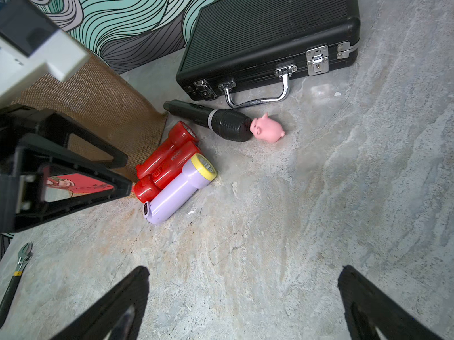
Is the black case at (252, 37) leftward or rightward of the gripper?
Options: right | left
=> right
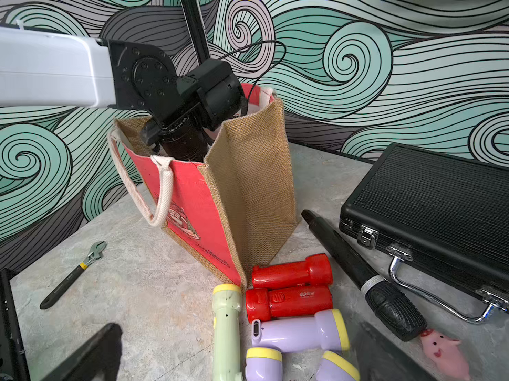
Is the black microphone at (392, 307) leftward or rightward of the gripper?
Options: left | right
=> right
